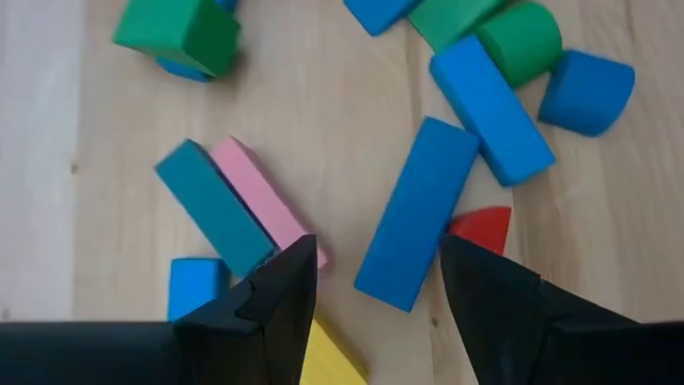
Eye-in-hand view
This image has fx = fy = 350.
approach-axis distance from the gripper tips to the long blue bar @ <418, 214> - 5.3 cm.
the pink bar @ <267, 201> depth along approach from the jaw tips - 5.1 cm.
required lateral move for the pink bar @ <267, 201> - Left.
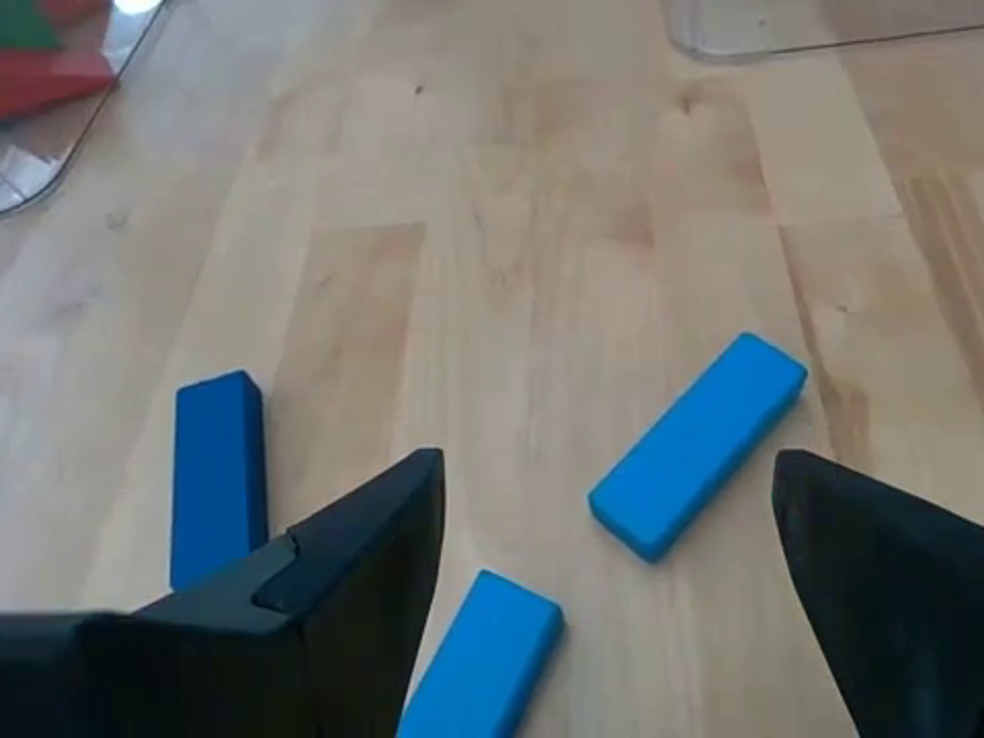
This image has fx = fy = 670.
approach-axis distance from the gripper tips to the blue bar @ <700, 445> - 7.8 cm.
required lateral move for the blue bar @ <700, 445> - Right.
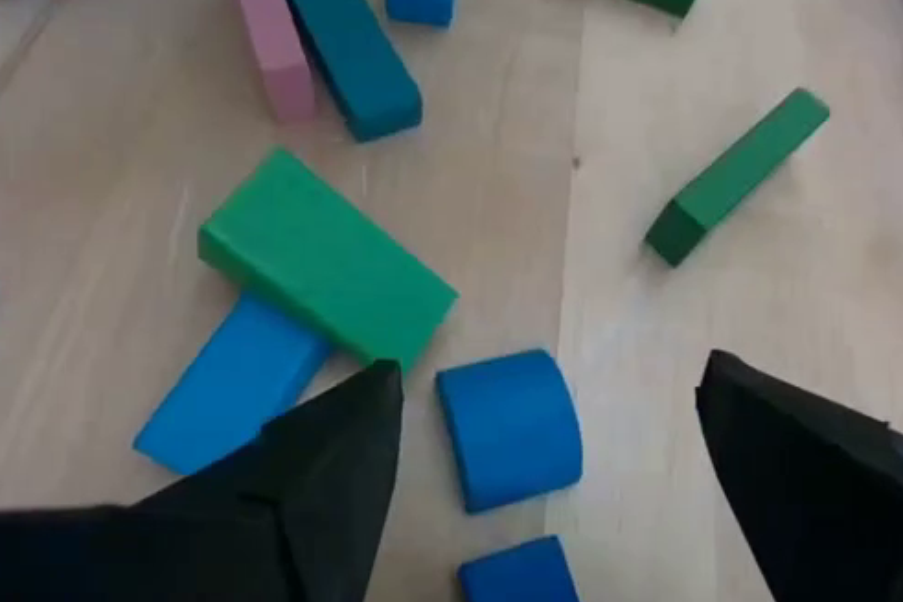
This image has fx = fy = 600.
approach-axis distance from the gripper tips to the teal bar @ <348, 50> - 11.6 cm.
required lateral move for the slim green bar @ <740, 173> - Right.
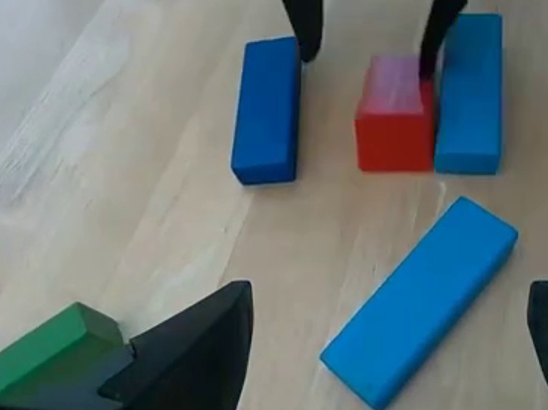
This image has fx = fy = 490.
approach-axis distance from the gripper tips to the red block @ <396, 111> - 8.9 cm.
required lateral move for the long blue bar @ <419, 301> - Right.
